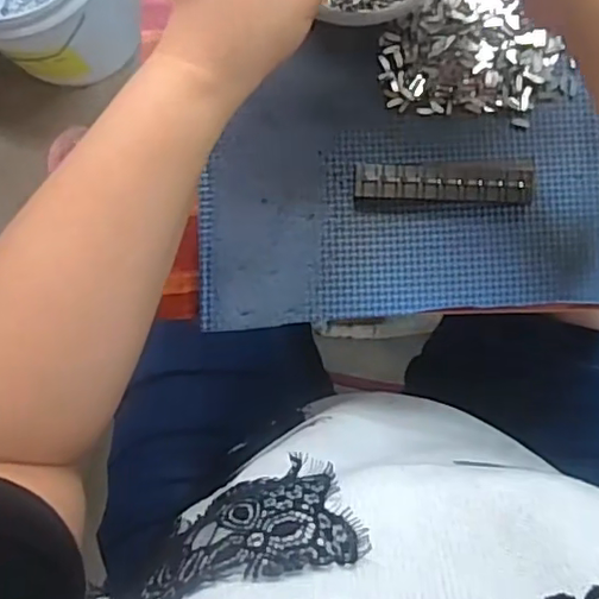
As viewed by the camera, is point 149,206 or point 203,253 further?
point 203,253

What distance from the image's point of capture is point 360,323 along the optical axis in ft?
3.86

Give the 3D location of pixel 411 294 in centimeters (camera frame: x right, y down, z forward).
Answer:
(6.6, -0.3, 39.4)

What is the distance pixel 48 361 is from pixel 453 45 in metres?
0.28

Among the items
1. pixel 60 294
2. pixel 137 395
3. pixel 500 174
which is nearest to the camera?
pixel 60 294

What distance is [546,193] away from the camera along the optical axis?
15.38 inches

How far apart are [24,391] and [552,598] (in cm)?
21.6

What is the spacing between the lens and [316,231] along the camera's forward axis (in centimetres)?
38.8

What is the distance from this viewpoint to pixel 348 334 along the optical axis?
1169 mm

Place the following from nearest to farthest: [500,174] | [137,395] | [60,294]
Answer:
[60,294] → [500,174] → [137,395]

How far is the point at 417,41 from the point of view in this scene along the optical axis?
389mm

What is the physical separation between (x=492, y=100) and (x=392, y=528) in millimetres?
253

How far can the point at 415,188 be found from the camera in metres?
0.38

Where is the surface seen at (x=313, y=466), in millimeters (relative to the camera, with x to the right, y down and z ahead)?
(6, 72, 291)

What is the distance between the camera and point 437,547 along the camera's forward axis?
260mm

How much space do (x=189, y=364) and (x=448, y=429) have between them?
222 millimetres

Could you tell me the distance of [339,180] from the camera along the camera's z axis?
38.9 centimetres

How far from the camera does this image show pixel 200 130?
299 millimetres

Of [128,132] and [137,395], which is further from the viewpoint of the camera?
[137,395]

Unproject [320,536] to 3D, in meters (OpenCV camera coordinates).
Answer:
(0.008, 0.088, 0.252)

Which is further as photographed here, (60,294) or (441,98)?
(441,98)

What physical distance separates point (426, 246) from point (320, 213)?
0.211ft
